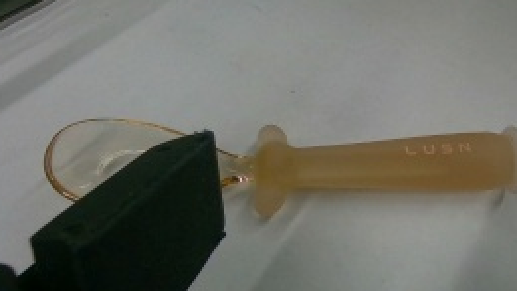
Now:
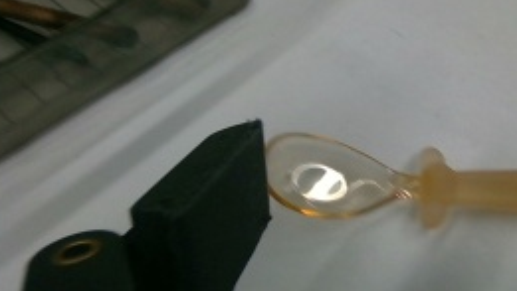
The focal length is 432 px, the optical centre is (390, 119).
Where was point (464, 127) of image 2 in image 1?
[322, 102]
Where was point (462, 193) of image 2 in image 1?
[303, 171]
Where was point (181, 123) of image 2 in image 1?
out of view
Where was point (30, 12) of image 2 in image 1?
out of view
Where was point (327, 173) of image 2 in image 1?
hidden
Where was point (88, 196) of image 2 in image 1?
out of view
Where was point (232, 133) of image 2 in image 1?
on the gripper
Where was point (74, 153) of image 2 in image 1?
out of view
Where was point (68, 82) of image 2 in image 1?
out of view
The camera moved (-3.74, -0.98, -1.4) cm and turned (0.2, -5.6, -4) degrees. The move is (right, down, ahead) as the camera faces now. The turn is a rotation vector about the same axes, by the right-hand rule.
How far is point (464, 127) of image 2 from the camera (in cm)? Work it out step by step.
Same point in image 1: (322, 102)
Lens distortion: small
Corrected for the turn = (322, 102) rotated by (-0.2, 5.6, 4) degrees = (366, 100)
Shift in x = 366 - 464 = -98 px
Pixels from centre = 366 - 390 = -24 px
Depth = (focal length * move right - pixels from centre * move ahead) / shift = (432 * (-3.74) - (-24) * (-1.4)) / (-98) = (-1615.68 - 33.6) / (-98) = -1649.28 / (-98) = 16.8 cm
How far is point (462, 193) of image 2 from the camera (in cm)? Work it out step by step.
Same point in image 1: (303, 171)
Lens distortion: small
Corrected for the turn = (303, 171) rotated by (-0.2, 5.6, 4) degrees = (343, 167)
Shift in x = 343 - 462 = -119 px
Pixels from centre = 343 - 390 = -47 px
Depth = (focal length * move right - pixels from centre * move ahead) / shift = (432 * (-3.74) - (-47) * (-1.4)) / (-119) = (-1615.68 - 65.8) / (-119) = -1681.48 / (-119) = 14.1 cm
